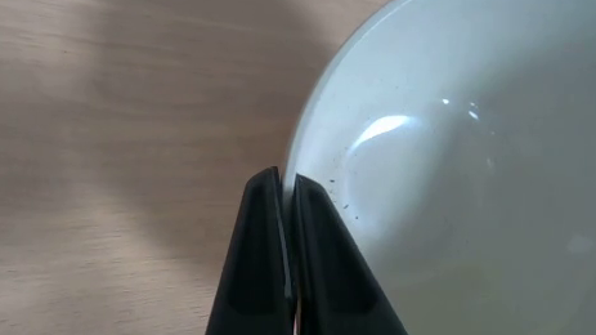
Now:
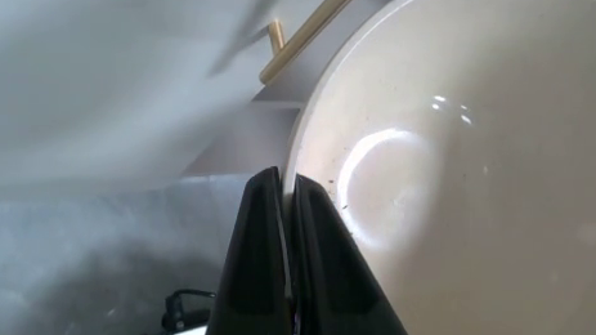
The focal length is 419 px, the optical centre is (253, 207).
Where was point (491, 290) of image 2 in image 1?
out of view
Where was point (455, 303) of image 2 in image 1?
out of view
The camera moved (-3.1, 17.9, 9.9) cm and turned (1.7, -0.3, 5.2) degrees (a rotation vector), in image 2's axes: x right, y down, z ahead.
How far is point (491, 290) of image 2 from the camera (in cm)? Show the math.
In image 1: out of view, so can't triangulate
Depth ≈ 17.4 cm
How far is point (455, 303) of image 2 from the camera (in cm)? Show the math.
In image 1: out of view, so can't triangulate
Depth ≈ 17.4 cm
